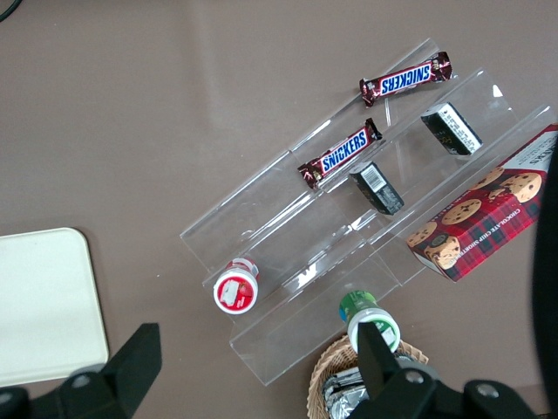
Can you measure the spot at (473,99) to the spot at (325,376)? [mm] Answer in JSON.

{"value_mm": 508}

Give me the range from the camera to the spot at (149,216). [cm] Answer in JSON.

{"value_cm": 58.3}

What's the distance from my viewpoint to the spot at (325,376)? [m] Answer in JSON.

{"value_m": 0.594}

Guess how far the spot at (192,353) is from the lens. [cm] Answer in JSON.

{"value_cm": 60.5}

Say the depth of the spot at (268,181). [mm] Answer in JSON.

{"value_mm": 579}

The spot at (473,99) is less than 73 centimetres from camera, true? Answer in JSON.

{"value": true}

